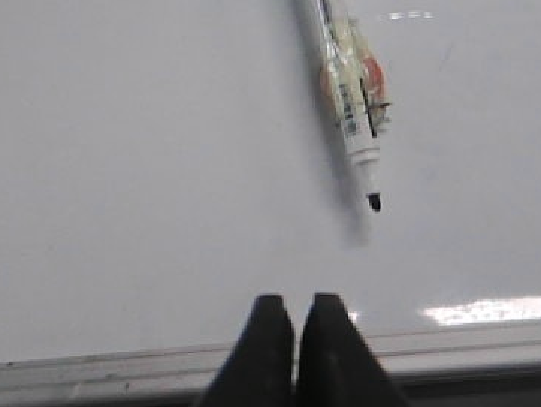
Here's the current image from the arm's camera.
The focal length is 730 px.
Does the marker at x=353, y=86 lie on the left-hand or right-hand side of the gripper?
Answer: Right.
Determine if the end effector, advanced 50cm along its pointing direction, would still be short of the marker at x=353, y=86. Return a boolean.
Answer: False
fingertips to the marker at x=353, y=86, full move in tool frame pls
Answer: 2.8cm to the right; 2.1cm down; 21.4cm forward.
